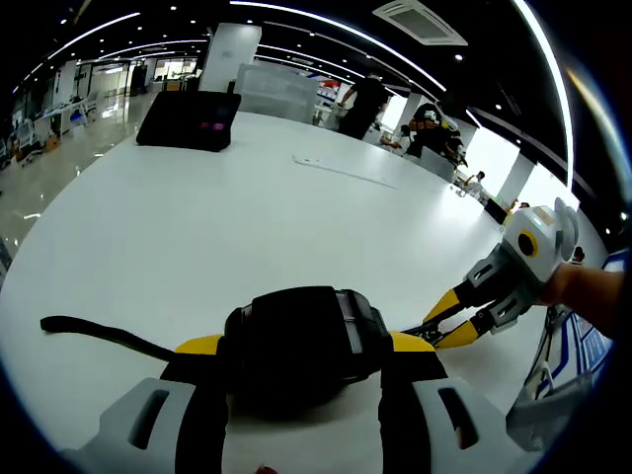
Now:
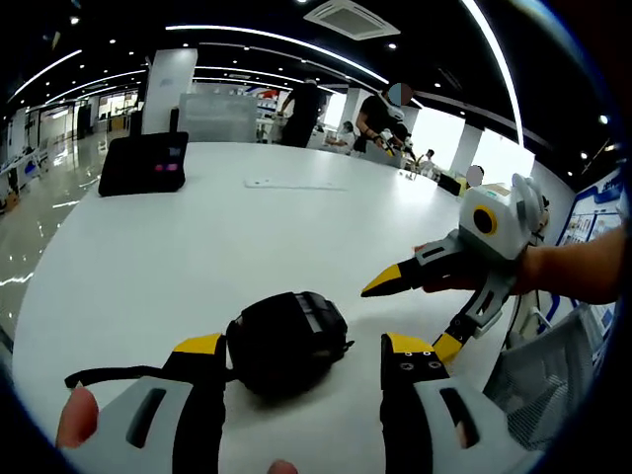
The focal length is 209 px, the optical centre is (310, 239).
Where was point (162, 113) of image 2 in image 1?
[219, 83]
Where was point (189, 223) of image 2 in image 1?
[224, 185]
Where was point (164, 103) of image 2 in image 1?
[222, 74]
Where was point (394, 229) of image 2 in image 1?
[440, 241]
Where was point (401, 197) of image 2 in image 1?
[449, 210]
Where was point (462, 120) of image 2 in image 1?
[517, 149]
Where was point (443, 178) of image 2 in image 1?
[490, 203]
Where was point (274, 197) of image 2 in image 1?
[322, 179]
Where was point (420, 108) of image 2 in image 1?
[477, 126]
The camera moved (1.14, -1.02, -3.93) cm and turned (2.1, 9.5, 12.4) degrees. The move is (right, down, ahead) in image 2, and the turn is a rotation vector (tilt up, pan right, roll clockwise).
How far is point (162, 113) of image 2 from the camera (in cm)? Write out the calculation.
In image 1: (219, 83)
Lens distortion: too large to triangulate
Depth ~ 259.0 cm
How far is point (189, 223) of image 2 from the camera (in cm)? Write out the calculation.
In image 1: (224, 185)
Lens distortion: too large to triangulate
Depth ~ 31.6 cm
